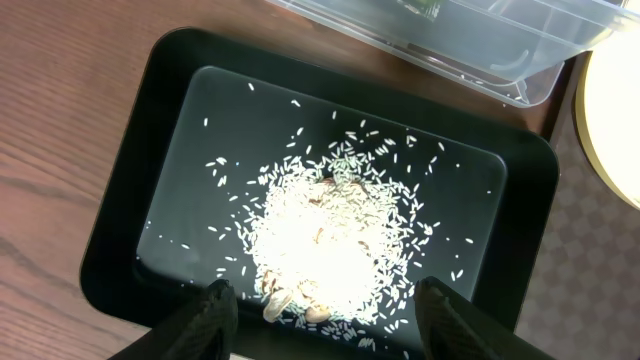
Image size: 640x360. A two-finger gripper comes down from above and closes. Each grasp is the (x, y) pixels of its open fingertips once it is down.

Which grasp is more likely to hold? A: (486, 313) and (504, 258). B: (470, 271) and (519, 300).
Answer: B

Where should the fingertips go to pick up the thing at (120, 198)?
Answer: [[351, 117], [363, 75]]

